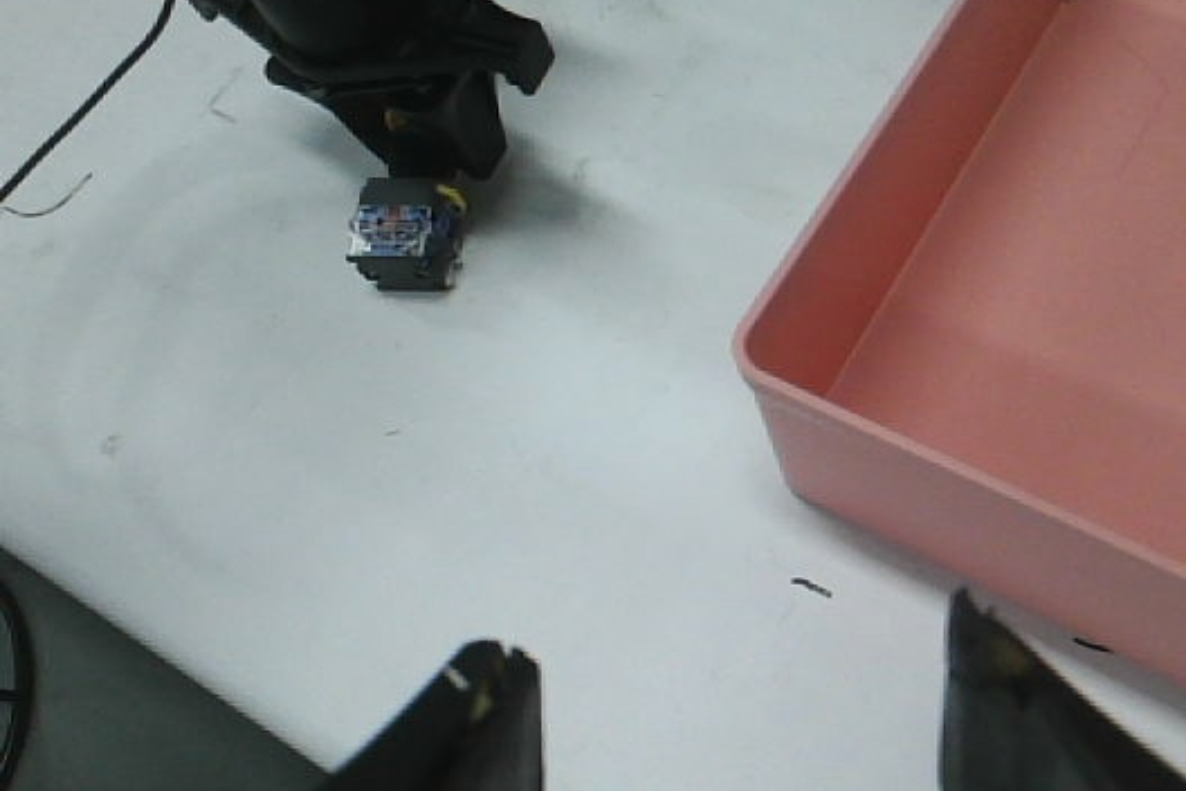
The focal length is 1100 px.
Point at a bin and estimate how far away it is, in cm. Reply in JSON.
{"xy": [899, 461], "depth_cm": 32.1}
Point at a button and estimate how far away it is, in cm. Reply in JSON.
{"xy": [407, 228], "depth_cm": 45.4}
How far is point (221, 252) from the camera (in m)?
0.49
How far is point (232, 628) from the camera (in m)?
0.41
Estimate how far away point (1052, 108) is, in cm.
48.2
